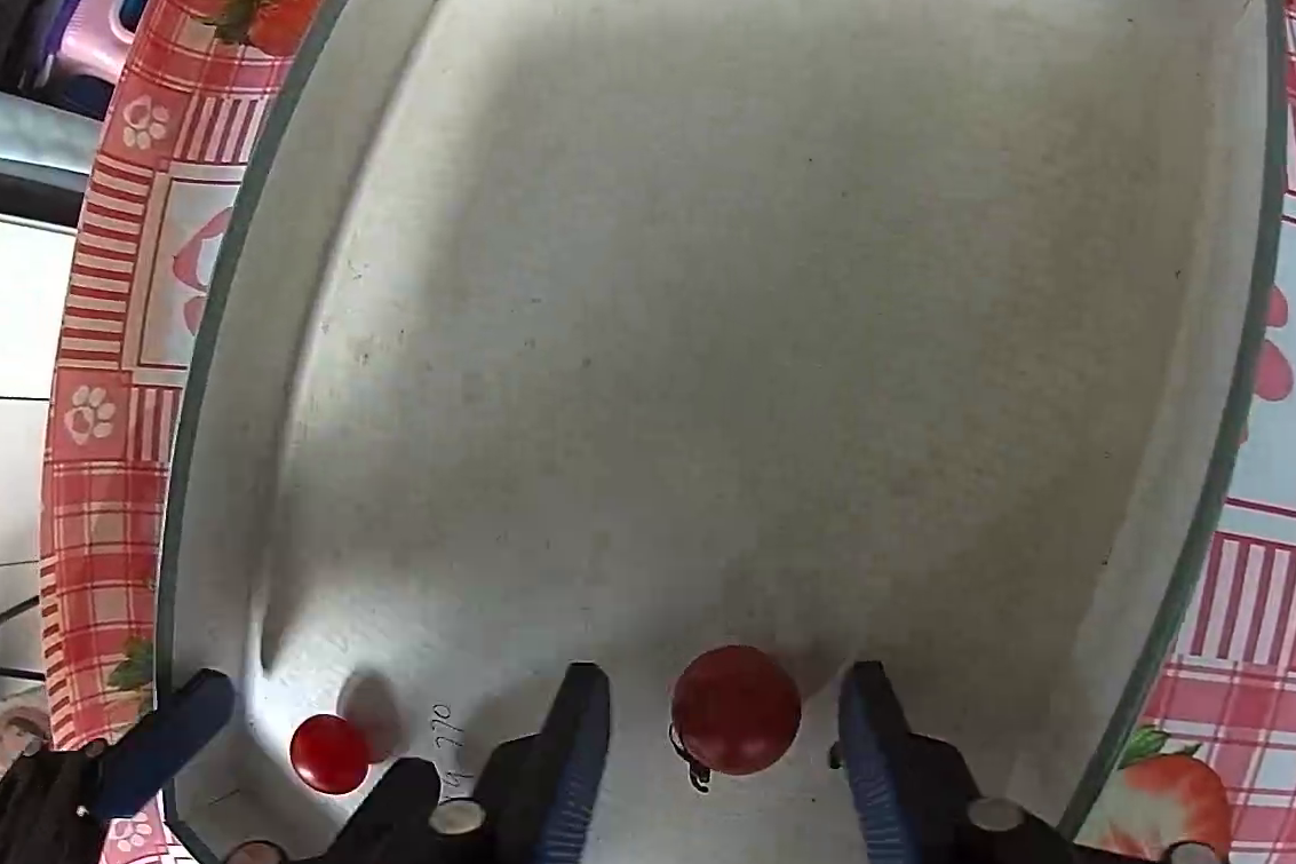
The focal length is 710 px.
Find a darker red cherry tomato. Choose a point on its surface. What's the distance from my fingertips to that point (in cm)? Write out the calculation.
Where the fingertips would meet: at (727, 700), depth: about 12.9 cm
Darker red cherry tomato: at (733, 708), depth: about 11.3 cm
Ahead = object depth - fingertip depth = 11.3 - 12.9 = -1.6 cm
Right of the fingertips: about 0.1 cm
Down from the fingertips: about -0.3 cm
Total distance = sqrt(ahead^2 + right^2 + down^2) = sqrt((-1.6)^2 + 0.1^2 + (-0.3)^2) = 1.6 cm
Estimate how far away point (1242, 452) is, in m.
0.109
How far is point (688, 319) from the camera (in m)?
0.134
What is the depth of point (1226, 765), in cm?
11.1
